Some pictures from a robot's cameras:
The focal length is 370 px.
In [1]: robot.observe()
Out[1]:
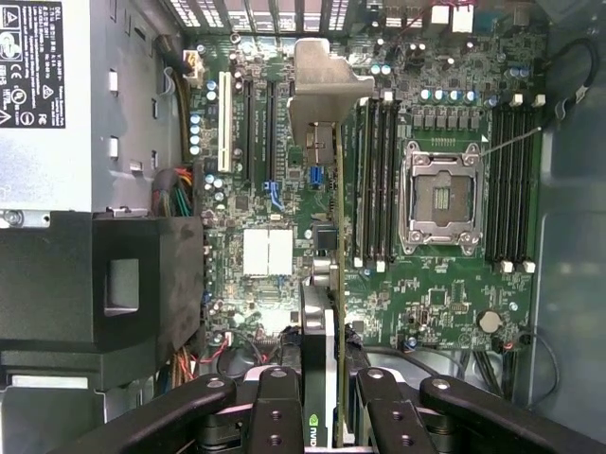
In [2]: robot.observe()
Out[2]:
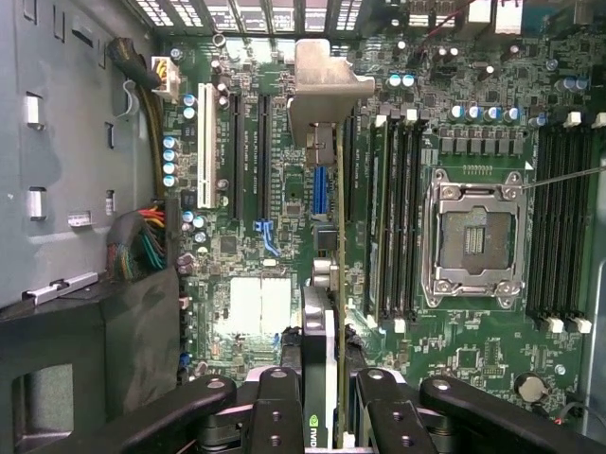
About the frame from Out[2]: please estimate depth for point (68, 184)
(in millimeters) Around 175 millimetres.
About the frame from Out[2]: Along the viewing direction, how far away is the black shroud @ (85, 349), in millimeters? Roughly 157 millimetres.
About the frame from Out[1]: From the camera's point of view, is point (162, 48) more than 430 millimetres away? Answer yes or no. No
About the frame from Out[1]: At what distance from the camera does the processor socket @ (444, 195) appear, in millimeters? I'd say 339 millimetres.
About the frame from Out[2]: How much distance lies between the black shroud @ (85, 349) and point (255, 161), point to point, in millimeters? About 163 millimetres.
